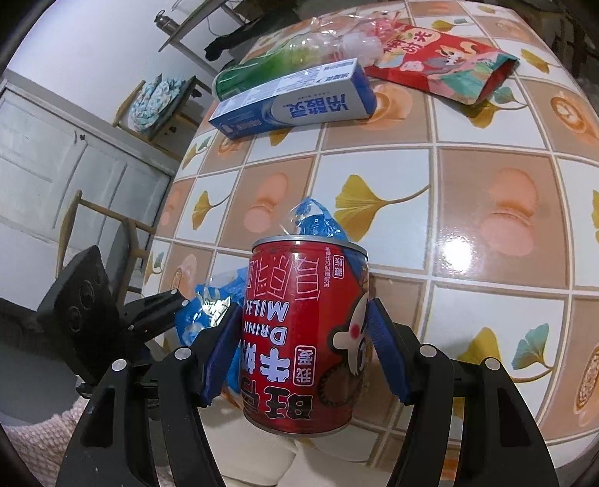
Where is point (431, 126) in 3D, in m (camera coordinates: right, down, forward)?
(0.090, -0.080, 0.130)

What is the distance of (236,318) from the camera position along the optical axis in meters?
0.100

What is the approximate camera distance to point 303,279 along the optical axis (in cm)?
8.9

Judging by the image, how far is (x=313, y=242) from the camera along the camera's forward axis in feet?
0.305

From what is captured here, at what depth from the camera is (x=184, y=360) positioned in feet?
0.221

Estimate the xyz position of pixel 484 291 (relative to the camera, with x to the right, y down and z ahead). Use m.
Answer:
(0.092, 0.023, 0.090)

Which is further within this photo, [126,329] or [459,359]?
[126,329]

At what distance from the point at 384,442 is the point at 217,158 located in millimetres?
308

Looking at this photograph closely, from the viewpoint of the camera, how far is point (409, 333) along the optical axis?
3.25 inches

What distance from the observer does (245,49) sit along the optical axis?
92.7 cm

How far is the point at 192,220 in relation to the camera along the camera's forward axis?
246 millimetres

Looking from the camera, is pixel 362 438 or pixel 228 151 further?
pixel 228 151

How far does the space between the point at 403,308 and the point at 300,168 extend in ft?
0.415

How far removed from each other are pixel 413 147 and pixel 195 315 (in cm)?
18.1

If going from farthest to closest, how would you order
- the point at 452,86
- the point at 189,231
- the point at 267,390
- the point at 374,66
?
the point at 189,231
the point at 374,66
the point at 452,86
the point at 267,390

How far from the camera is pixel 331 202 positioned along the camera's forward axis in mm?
155

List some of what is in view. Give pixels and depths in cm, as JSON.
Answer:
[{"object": "red milk-drink can", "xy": [301, 303], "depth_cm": 8.7}, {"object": "wrapper", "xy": [209, 307], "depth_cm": 14.1}]

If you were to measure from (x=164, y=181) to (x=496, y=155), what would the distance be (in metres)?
1.806
